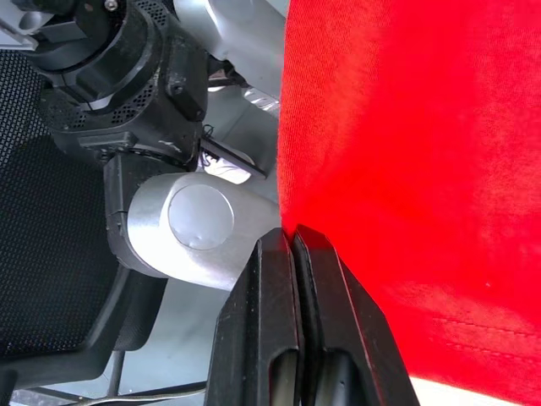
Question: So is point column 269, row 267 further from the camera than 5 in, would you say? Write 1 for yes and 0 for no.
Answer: 0

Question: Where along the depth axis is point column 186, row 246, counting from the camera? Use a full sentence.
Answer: The camera is separated from point column 186, row 246 by 0.236 m.

